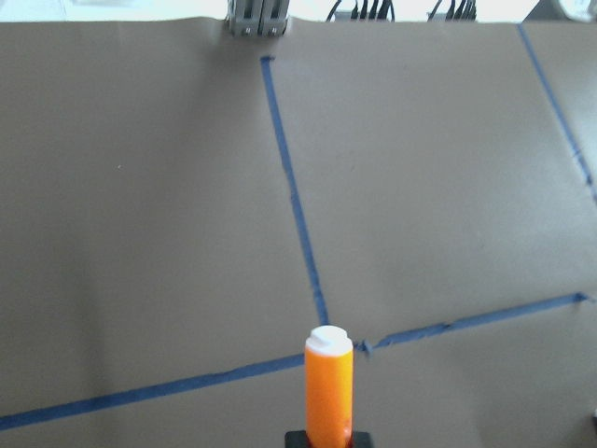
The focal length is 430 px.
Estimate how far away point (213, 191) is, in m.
0.42
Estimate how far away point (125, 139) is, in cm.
42.7
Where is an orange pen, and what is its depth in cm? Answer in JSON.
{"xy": [328, 345], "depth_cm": 14.7}
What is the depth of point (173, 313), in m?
0.38
